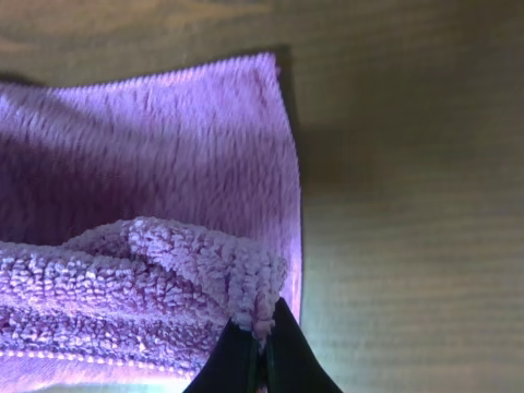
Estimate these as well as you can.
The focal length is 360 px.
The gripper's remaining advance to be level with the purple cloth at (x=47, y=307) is 0.7 in.
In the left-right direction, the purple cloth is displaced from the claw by 2.7 in to the left.
